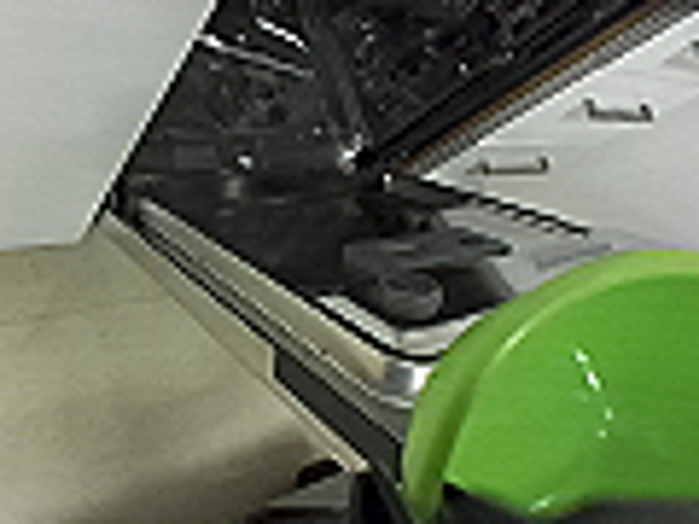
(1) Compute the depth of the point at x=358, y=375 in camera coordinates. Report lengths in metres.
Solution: 0.371 meters
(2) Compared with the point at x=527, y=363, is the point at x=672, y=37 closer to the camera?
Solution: nope
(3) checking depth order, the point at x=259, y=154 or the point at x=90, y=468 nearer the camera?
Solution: the point at x=90, y=468
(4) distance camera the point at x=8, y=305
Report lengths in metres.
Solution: 0.838 meters
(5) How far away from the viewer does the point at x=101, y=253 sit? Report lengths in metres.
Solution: 0.961 meters
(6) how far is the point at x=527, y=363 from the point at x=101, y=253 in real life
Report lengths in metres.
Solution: 0.965 meters
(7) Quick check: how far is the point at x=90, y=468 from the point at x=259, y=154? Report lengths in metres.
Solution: 0.621 meters
